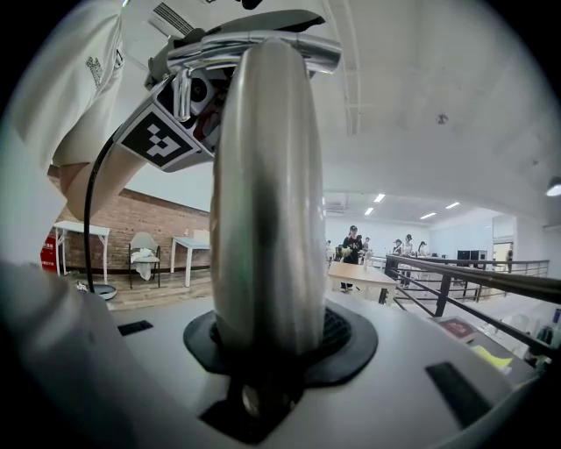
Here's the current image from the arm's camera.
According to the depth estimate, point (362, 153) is 2.31 meters from the camera.
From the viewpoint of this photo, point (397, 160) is 2.01 meters away.
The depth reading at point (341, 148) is 2.50 meters.
